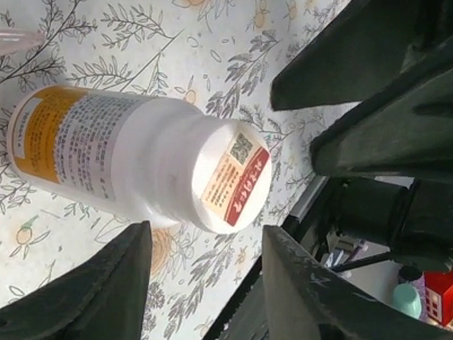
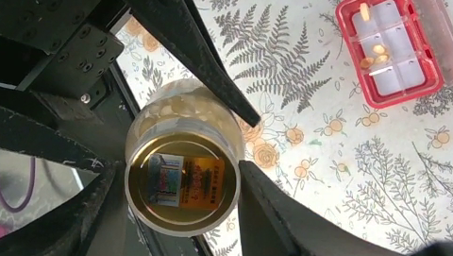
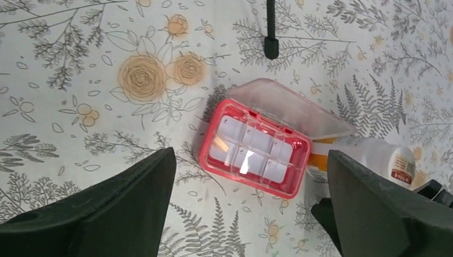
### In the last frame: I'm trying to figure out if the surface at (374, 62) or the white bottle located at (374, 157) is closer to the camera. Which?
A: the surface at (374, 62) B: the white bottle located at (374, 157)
B

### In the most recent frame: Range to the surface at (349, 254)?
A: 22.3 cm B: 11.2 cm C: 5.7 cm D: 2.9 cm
B

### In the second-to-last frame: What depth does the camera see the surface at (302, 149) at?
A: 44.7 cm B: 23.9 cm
A

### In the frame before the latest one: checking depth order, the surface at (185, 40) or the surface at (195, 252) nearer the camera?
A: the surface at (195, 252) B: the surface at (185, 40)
B

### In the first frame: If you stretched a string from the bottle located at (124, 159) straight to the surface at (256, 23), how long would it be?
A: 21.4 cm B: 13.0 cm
A

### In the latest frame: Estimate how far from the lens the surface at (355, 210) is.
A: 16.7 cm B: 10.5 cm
B

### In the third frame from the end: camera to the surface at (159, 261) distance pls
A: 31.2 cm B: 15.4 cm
A

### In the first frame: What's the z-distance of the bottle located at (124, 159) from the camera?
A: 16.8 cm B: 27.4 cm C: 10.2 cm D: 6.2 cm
A

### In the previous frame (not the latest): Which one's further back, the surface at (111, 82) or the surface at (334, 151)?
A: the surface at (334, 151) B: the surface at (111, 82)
B

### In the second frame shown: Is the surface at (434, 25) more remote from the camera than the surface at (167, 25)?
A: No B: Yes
B

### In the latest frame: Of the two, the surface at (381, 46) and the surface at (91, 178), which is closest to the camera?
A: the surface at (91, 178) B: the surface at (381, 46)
A

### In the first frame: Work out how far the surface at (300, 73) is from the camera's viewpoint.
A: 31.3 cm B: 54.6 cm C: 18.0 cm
C

